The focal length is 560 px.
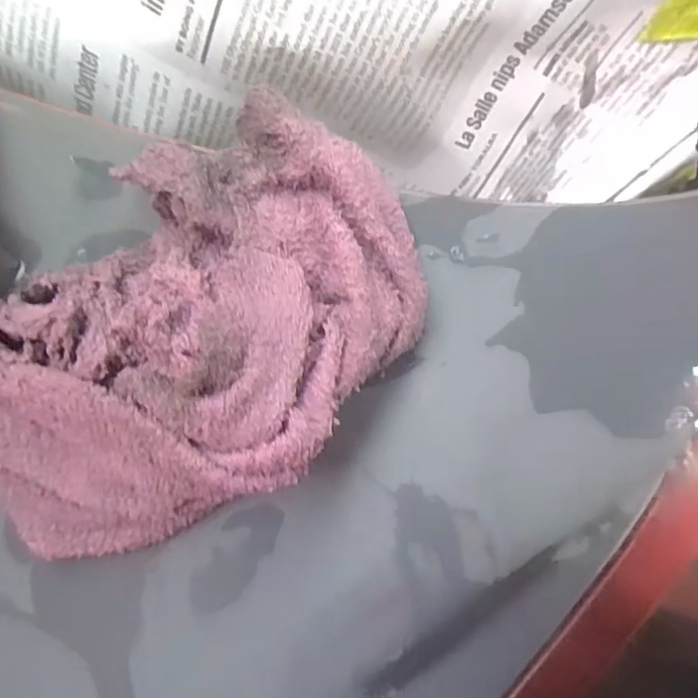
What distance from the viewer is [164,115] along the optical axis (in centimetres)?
20.0

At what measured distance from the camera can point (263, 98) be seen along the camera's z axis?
0.151m

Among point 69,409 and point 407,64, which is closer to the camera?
point 69,409

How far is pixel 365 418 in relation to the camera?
0.579ft

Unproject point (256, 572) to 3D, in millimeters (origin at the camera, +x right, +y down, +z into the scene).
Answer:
(-30, 73, 177)

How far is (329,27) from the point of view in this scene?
178mm

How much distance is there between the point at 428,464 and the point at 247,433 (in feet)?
0.234

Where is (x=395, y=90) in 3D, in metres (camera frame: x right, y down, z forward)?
(0.015, -0.086, 0.191)

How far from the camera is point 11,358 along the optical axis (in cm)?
13.4

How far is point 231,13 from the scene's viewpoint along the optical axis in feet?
0.580

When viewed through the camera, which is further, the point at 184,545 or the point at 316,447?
the point at 184,545

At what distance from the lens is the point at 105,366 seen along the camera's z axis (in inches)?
5.17

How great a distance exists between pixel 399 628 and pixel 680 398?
125 mm

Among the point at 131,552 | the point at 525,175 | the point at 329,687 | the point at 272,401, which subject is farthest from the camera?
the point at 525,175

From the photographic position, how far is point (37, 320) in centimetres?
13.1

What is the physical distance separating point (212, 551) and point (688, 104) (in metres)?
0.227

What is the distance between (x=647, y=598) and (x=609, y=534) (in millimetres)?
41

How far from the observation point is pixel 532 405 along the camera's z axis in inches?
7.17

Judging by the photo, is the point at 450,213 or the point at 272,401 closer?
the point at 272,401

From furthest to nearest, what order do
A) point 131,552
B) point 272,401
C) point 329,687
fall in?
point 329,687 → point 131,552 → point 272,401

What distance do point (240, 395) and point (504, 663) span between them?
0.187m

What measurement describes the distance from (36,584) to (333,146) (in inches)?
6.27

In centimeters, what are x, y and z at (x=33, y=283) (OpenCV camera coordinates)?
(-8.0, -1.6, 13.9)
